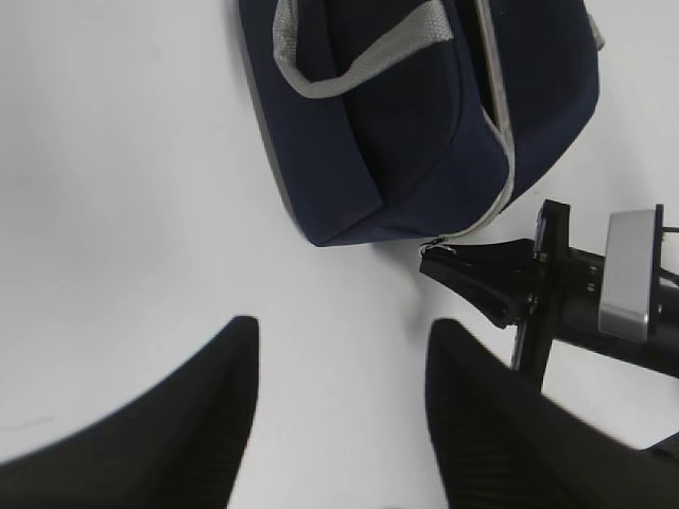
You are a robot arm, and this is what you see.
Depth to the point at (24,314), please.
34.0 cm.
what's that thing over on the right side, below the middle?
it's a black mechanical device with a narrow pointed end and a smooth grey piece on it.
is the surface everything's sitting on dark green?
no, the surface is a pale, whitish grey.
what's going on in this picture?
a navy fabric item with grey straps lies on a pale surface, with a black mechanical device next to it and two blurry dark gripper fingers in the foreground.
